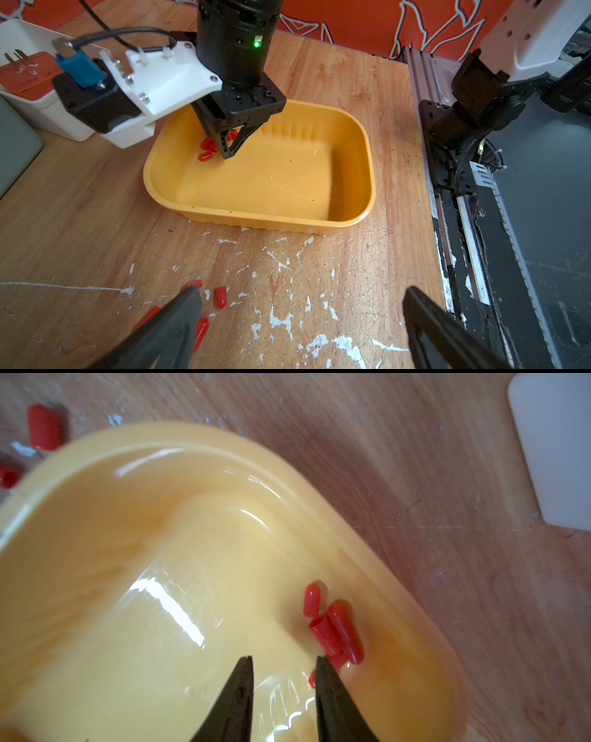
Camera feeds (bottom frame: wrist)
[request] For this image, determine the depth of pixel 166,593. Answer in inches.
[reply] Its depth is about 4.7 in.
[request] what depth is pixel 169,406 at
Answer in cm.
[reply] Close to 10.7 cm.
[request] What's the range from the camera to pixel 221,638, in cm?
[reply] The camera is 12.8 cm from pixel 221,638.
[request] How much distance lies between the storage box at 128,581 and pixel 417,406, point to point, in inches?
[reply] Roughly 7.5 in in a straight line.
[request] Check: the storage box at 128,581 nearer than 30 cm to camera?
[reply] Yes.
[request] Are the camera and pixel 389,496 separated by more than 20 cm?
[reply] No.
